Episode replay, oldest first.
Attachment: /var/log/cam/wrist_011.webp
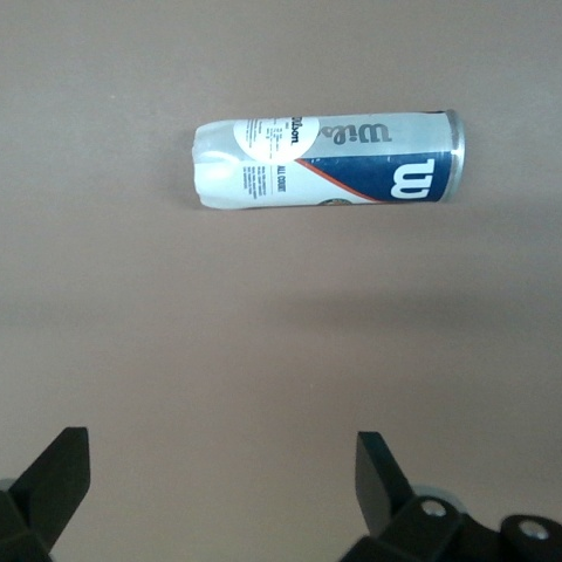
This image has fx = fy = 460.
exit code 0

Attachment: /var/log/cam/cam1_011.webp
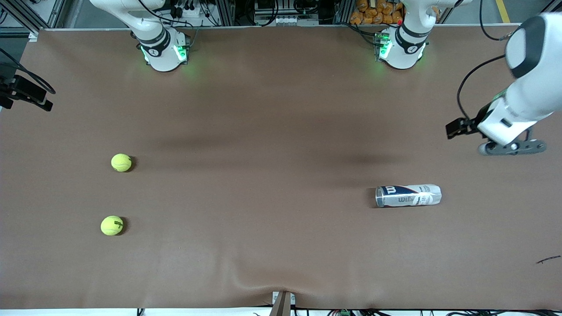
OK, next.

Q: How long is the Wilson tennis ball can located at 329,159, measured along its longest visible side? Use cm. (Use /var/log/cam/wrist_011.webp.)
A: 21.4cm.
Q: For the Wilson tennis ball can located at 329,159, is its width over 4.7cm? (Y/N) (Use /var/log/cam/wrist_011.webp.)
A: Y.
